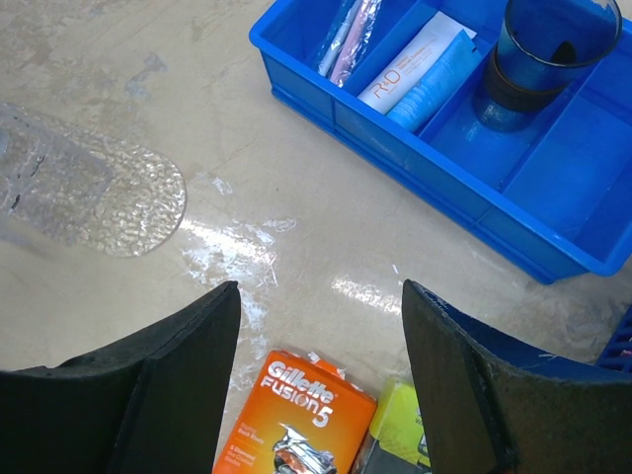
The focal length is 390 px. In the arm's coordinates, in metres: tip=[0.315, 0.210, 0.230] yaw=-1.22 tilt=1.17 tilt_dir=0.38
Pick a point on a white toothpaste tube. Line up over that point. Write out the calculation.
White toothpaste tube: pixel (400, 76)
Going straight down, the gripper lands at: (343, 331)
Error right in the picture ≈ 0.061 m
Error up in the picture ≈ 0.236 m
Picture right, in the arm's axes = (cos(yaw), sin(yaw)) = (cos(-1.22), sin(-1.22)) = (0.344, -0.939)
Picture up, in the arm's axes = (-sin(yaw), cos(yaw)) = (0.939, 0.344)
Move = error right × picture right + error up × picture up = 0.061 × (0.344, -0.939) + 0.236 × (0.939, 0.344) = (0.243, 0.024) m
Target = tip + move = (0.315, 0.210) + (0.243, 0.024) = (0.558, 0.234) m
Length of the move = √(0.243² + 0.024²) = 0.244 m
Already lined up (within 0.02 m)? 0.244 ≥ 0.02, so no
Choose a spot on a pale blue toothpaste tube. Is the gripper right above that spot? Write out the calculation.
Pale blue toothpaste tube: pixel (459, 59)
Going straight down, the gripper lands at: (343, 331)
Error right in the picture ≈ 0.121 m
Error up in the picture ≈ 0.257 m
Picture right, in the arm's axes = (cos(yaw), sin(yaw)) = (cos(-1.22), sin(-1.22)) = (0.344, -0.939)
Picture up, in the arm's axes = (-sin(yaw), cos(yaw)) = (0.939, 0.344)
Move = error right × picture right + error up × picture up = 0.121 × (0.344, -0.939) + 0.257 × (0.939, 0.344) = (0.283, -0.025) m
Target = tip + move = (0.315, 0.210) + (0.283, -0.025) = (0.598, 0.185) m
Length of the move = √(0.283² + (-0.025)²) = 0.284 m
Lined up (within 0.02 m)? 0.284 ≥ 0.02, so no
